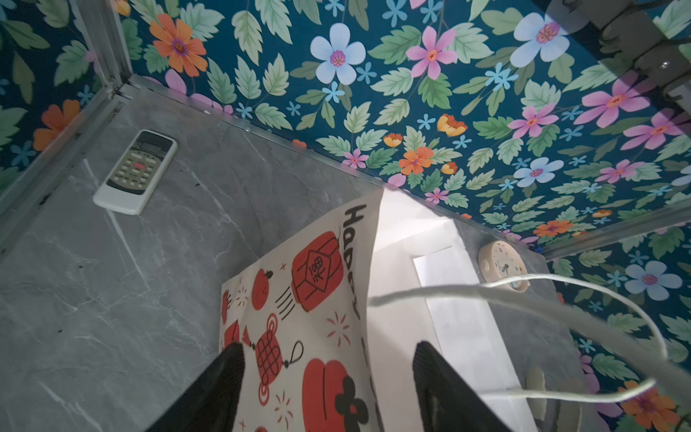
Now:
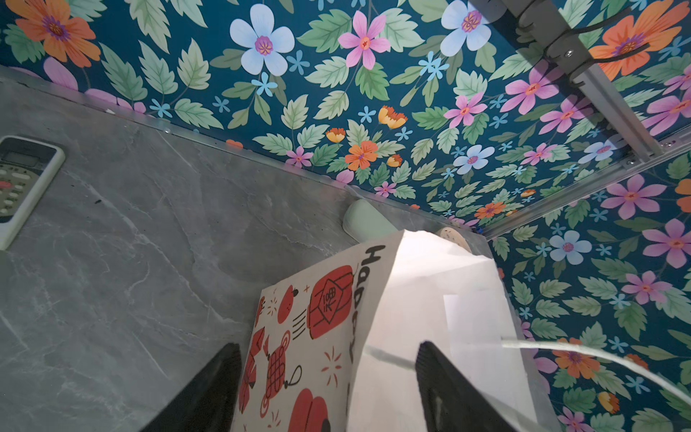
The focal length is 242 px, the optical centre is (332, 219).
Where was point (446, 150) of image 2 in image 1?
[507, 161]
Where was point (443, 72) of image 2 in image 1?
[511, 83]
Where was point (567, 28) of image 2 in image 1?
[662, 39]
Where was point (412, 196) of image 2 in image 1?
[465, 205]
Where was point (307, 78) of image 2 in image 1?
[372, 87]
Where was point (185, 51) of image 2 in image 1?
[271, 63]
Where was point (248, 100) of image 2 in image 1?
[317, 106]
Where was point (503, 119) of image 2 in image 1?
[577, 132]
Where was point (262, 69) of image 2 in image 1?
[333, 78]
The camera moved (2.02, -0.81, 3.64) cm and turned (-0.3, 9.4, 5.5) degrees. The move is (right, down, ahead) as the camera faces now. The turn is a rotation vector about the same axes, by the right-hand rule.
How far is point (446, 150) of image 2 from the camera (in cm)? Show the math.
In image 1: (507, 161)
Lens distortion: small
Corrected for the turn = (507, 161) rotated by (0.3, -9.4, -5.5) degrees = (447, 152)
Disparity in y = 152 - 150 = 2 px, too small to triangulate
Estimated depth: about 54.3 cm
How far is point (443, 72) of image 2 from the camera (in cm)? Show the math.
In image 1: (511, 83)
Lens distortion: small, but non-square pixels can throw off triangulation
Estimated depth: about 40.3 cm
